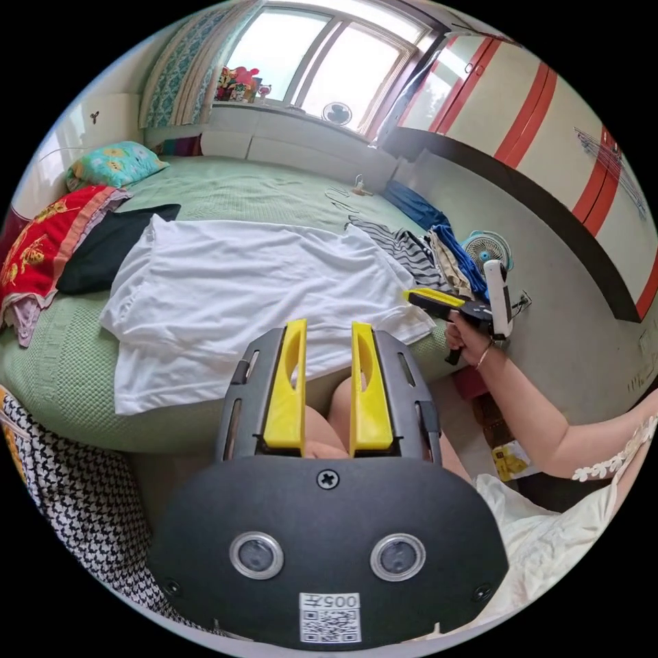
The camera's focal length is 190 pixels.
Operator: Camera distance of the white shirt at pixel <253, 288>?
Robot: About 32.0 centimetres
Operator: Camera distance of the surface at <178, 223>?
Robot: About 31.8 centimetres
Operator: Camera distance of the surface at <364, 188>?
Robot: About 151.8 centimetres
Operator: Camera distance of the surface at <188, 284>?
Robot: About 26.7 centimetres
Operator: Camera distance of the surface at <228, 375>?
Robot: About 23.3 centimetres
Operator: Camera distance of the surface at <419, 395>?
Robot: About 7.7 centimetres
